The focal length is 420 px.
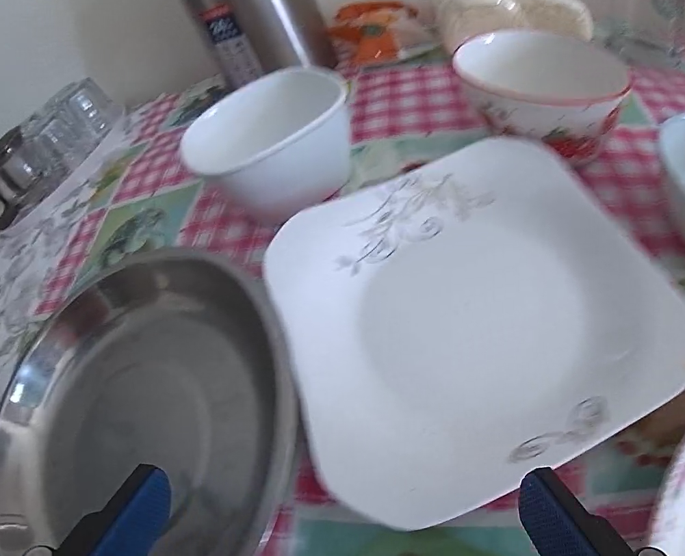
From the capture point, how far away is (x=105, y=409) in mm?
225

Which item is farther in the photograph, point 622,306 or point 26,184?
point 26,184

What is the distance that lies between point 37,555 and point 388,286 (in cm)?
18.5

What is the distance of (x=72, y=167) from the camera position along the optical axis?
0.48 meters

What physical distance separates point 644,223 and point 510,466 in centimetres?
16.7

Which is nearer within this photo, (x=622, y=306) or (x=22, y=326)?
(x=622, y=306)

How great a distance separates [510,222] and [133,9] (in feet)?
1.95

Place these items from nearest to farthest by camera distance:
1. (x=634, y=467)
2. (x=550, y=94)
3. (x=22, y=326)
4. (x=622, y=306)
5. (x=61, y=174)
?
(x=634, y=467) → (x=622, y=306) → (x=550, y=94) → (x=22, y=326) → (x=61, y=174)

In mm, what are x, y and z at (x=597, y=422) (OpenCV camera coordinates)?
(94, 50, 128)

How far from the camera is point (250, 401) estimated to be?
19.8cm

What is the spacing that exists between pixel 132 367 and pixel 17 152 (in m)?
0.47

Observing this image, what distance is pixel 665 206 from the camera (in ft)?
0.66

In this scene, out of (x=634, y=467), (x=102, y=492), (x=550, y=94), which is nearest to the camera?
(x=634, y=467)

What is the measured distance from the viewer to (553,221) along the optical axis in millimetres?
197

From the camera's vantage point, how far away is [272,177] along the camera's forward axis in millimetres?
235

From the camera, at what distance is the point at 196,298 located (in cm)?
24.2

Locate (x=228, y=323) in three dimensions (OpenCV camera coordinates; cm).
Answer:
(-6.3, 2.4, 22.6)

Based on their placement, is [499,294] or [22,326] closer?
[499,294]

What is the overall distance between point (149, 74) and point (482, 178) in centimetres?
56.8

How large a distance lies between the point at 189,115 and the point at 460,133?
32.7 centimetres

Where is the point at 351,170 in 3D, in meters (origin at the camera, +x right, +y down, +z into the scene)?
(0.006, -0.076, 0.289)

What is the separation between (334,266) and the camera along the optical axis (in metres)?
0.22

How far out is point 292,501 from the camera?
0.16m
